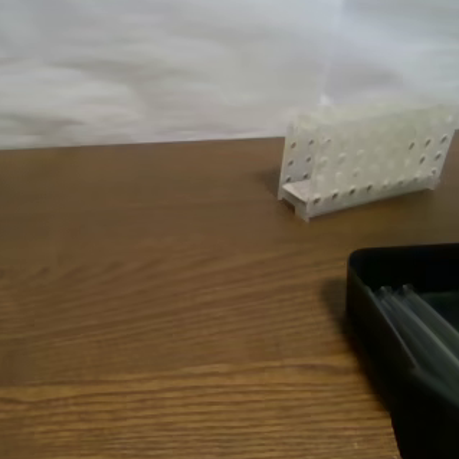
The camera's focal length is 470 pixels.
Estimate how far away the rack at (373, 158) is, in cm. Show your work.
Physical span ~ 16.8 cm
Opposite edges: (281, 163), (445, 157)
Apparent span = sqrt((445 - 281)**2 + (163 - 157)**2) = 164 px
Distance = focal length * physical span / apparent span = 470 * 16.8 / 164 = 48.1 cm
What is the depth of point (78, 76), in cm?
57.8
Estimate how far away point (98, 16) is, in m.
0.542
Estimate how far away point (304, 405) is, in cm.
28.3
